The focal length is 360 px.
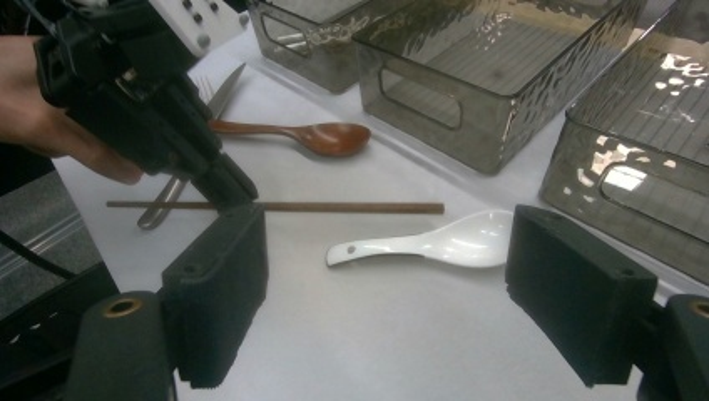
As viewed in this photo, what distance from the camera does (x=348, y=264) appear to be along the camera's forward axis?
257 mm

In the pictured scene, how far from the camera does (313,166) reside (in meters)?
0.323

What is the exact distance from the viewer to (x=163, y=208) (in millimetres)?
311

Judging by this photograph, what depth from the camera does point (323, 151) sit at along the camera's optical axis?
0.319 meters

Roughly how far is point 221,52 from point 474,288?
1.408 ft

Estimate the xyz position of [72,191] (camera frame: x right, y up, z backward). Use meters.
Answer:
(-0.266, 0.010, -0.342)

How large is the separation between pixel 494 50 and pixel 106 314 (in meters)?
0.438

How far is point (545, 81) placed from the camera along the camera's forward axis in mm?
258

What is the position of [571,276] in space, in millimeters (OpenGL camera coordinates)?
(47, -16, -77)

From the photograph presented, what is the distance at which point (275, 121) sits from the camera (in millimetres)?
372

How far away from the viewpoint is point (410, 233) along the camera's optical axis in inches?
10.47

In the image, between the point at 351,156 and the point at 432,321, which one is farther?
the point at 351,156

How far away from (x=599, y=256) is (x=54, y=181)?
1777 millimetres

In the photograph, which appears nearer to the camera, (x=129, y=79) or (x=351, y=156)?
(x=129, y=79)

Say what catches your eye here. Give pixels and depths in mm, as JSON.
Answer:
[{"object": "white ceramic spoon", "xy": [435, 243], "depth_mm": 245}]

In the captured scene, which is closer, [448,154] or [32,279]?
[448,154]

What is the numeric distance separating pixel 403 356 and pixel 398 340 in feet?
0.033

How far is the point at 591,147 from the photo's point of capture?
8.43 inches
